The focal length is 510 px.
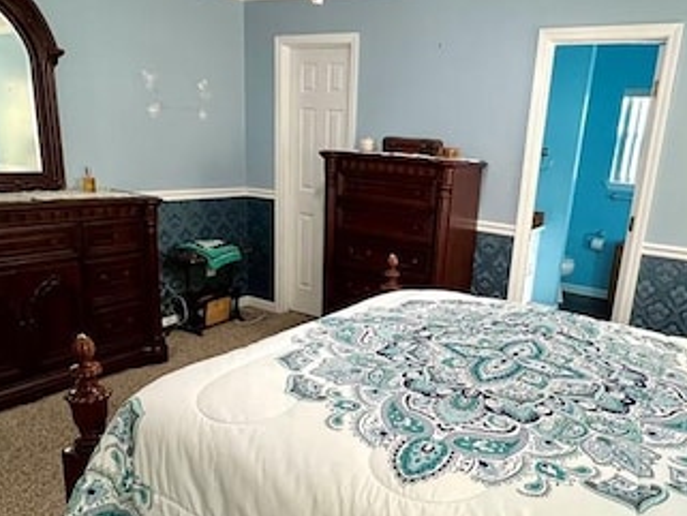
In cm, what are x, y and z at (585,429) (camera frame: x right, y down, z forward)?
(58, 41, 114)

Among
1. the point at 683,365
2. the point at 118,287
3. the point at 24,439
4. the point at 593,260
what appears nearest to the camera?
the point at 683,365

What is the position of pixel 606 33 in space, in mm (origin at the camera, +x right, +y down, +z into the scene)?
(1487, -1239, 2814)

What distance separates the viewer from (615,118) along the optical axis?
4856 mm

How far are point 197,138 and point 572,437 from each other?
3602mm

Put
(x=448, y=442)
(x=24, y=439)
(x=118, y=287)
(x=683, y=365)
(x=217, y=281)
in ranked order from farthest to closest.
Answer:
(x=217, y=281) → (x=118, y=287) → (x=24, y=439) → (x=683, y=365) → (x=448, y=442)

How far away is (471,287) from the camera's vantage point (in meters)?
3.47

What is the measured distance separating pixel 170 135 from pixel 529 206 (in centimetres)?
254

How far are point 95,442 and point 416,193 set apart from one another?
2212 millimetres

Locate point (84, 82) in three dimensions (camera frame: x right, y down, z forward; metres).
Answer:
(-1.51, -1.03, 3.40)

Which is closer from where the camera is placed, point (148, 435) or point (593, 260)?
point (148, 435)

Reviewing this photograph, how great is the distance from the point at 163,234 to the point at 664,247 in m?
3.33

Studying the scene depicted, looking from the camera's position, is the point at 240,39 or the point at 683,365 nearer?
the point at 683,365

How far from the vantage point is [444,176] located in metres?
3.04

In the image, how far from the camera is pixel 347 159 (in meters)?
3.39

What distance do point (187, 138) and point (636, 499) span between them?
377cm

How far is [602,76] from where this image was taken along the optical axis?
4890mm

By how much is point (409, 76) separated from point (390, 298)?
192 cm

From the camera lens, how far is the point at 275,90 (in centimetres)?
415

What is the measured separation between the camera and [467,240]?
3.34m

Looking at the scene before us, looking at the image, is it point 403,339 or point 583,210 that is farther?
point 583,210

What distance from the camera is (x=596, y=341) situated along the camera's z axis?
68.0 inches

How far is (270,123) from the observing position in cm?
424
